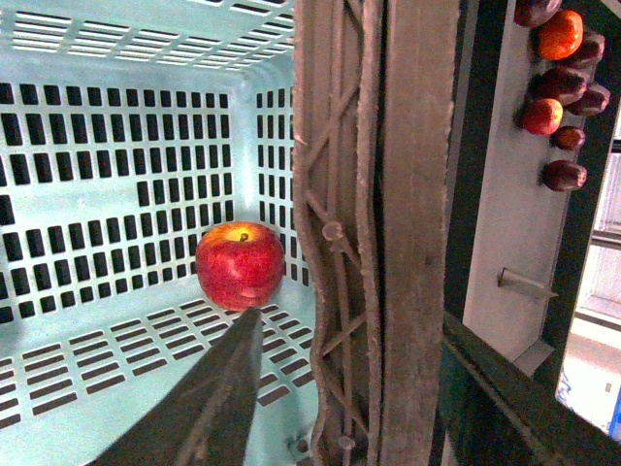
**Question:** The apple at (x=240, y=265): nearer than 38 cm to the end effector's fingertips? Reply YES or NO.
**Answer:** YES

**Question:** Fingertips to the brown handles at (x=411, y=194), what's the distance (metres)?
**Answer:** 0.044 m away.

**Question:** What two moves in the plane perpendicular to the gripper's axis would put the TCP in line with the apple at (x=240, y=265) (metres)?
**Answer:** It's 0.068 m to the left and 0.116 m down in the gripper's frame.

